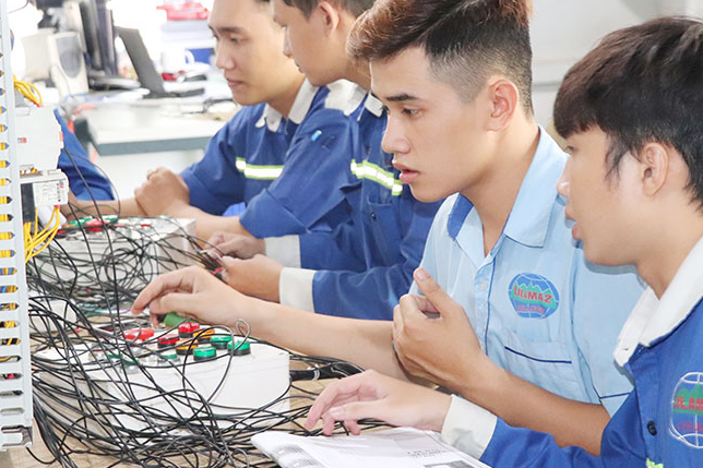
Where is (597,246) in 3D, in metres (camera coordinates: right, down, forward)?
(0.27, 0.01, 1.28)

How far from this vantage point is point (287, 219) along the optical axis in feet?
8.50

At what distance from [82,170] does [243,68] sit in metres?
0.47

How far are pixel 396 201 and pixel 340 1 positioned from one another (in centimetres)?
49

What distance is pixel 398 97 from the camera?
1.65 metres

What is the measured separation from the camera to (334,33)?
2.38m

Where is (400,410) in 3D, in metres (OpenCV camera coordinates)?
(0.06, 0.22, 1.42)

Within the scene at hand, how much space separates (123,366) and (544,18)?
15.5ft

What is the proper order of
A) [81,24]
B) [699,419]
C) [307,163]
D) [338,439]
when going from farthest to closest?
[81,24] → [307,163] → [338,439] → [699,419]

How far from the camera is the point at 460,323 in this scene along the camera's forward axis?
5.00ft

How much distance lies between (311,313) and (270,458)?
544 millimetres

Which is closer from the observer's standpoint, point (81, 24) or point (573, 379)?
point (573, 379)

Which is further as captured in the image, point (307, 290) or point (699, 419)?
point (307, 290)

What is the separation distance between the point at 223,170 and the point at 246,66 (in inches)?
14.2

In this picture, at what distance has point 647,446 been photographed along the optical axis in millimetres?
1261

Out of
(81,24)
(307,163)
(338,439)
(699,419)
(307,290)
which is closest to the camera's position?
(699,419)

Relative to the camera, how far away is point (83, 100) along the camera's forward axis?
14.9ft

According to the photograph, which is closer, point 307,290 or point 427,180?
point 427,180

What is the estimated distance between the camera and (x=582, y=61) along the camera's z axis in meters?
1.32

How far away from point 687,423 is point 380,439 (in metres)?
0.38

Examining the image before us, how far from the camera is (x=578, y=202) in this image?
128cm

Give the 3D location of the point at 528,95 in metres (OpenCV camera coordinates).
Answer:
(0.26, -0.20, 1.70)

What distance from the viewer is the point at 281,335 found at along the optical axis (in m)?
1.82
